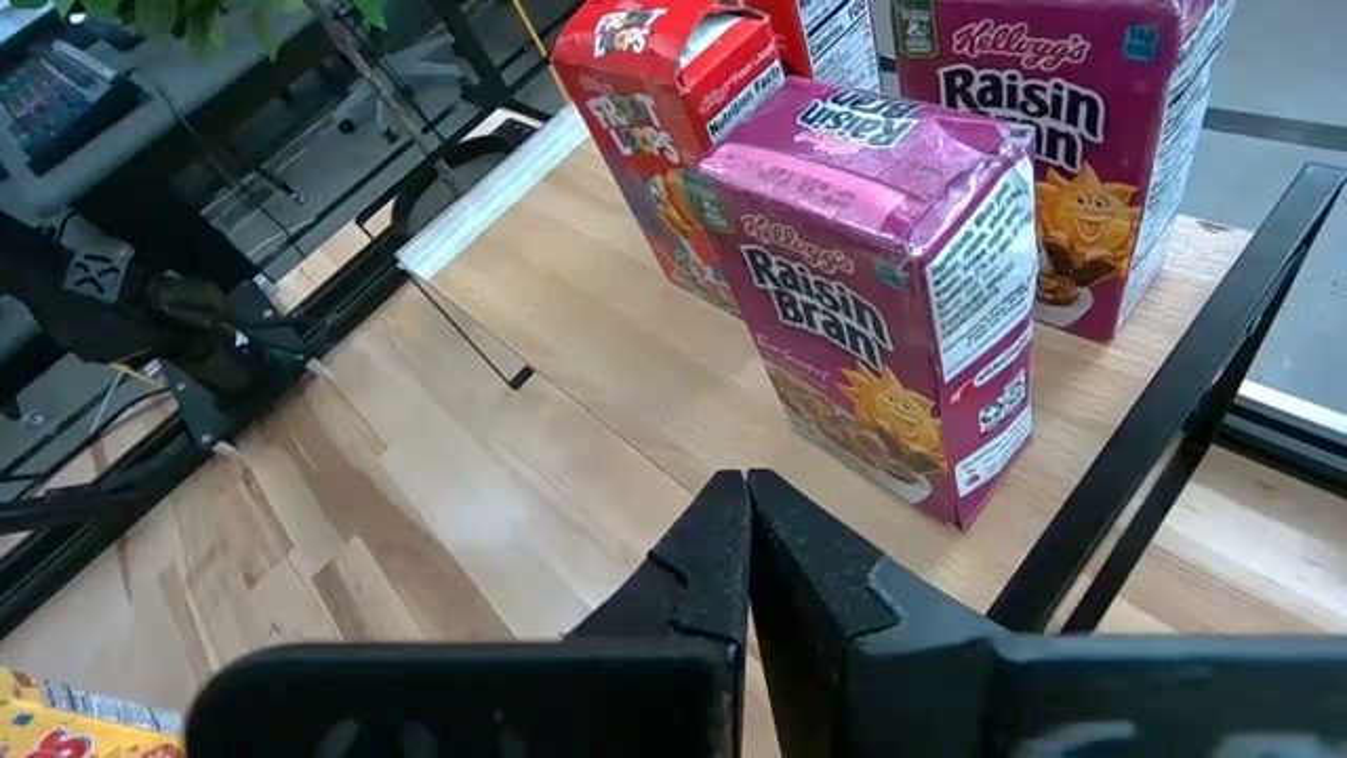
Which way across the photo must the yellow cereal box seen at column 64, row 723 be dragged so that it reaches the pink Raisin Bran box seen at column 863, row 192? Answer right or left.
Right
If a person carried the yellow cereal box seen at column 64, row 723 to the pink Raisin Bran box seen at column 863, row 192, would they be moving it farther from the camera or closer to the camera?
Closer
Is the pink Raisin Bran box seen at column 863, row 192 narrow enough to fit between gripper fingers opened all the way to 0.1m? Yes or no?
Yes
Picture-wise, is the pink Raisin Bran box seen at column 863, row 192 up or down from the yellow cereal box seen at column 64, row 723?
Up
